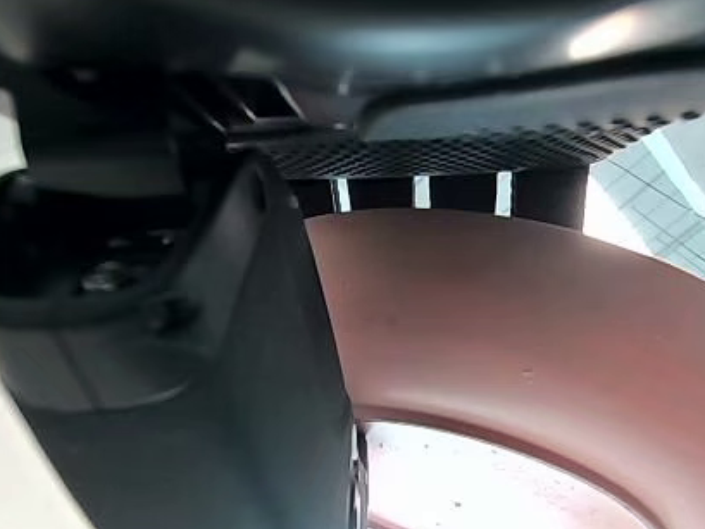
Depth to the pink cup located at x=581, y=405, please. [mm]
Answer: I'd estimate 87 millimetres.
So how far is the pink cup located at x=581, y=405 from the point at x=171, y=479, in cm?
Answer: Best guess: 6.7 centimetres.
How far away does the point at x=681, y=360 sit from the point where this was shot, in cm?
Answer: 8.6 centimetres, roughly.
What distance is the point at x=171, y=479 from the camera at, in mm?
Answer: I'd say 57 millimetres.
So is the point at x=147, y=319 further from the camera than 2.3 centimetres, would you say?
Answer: yes
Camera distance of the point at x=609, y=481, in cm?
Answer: I'd say 8.8 centimetres.
